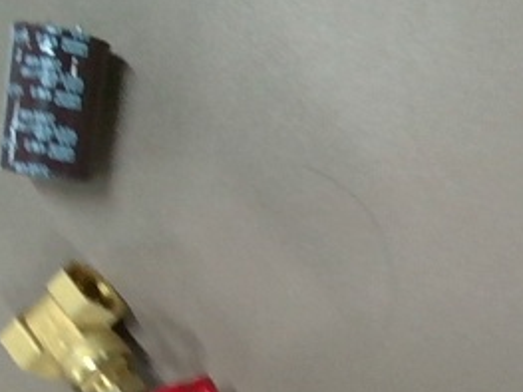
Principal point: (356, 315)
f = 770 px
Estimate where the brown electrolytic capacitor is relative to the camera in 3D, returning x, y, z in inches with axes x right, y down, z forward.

(-3.6, -2.7, 9.3)

